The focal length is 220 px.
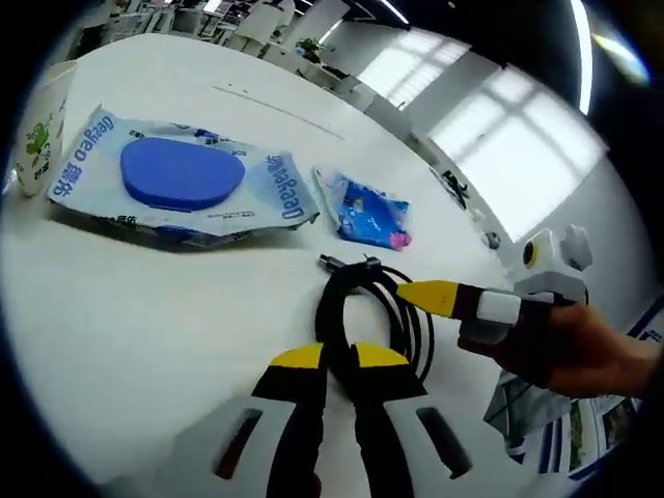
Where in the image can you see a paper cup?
(36, 130)

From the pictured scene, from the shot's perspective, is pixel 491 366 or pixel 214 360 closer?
pixel 214 360

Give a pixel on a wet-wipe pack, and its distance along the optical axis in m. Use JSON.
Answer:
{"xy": [176, 182], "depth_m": 0.115}

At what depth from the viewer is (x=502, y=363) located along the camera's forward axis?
13.5cm

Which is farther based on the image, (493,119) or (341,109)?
(493,119)

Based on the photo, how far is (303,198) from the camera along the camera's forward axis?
165 millimetres

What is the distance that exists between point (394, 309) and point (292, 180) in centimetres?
14.9

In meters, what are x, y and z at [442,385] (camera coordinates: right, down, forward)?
(0.108, 0.144, 0.179)

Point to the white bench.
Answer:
(135, 332)

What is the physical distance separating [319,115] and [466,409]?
23.67 inches

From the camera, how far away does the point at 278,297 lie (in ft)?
0.448

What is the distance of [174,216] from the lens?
0.108 metres

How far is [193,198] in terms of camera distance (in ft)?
0.390

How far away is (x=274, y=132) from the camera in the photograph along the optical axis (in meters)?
0.266

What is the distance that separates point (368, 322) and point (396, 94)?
3902mm

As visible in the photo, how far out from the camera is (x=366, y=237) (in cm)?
24.0

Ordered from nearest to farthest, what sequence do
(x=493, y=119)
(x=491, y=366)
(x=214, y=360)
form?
(x=214, y=360)
(x=491, y=366)
(x=493, y=119)

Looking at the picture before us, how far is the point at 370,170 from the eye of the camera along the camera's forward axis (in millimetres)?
410

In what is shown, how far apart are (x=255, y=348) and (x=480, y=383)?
1.033 feet

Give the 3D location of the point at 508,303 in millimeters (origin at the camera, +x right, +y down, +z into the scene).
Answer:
(116, 38, 114)
